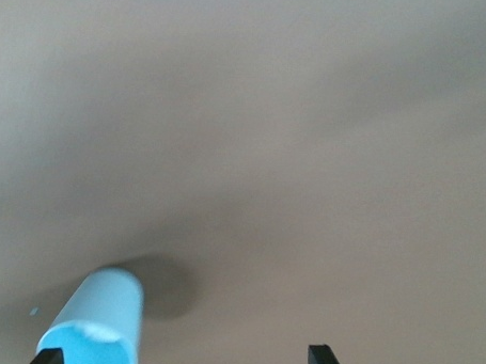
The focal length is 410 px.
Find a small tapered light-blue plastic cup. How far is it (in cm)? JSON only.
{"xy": [112, 332], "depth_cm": 30.1}
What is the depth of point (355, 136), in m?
0.322
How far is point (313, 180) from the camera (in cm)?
34.0
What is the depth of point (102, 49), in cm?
30.0
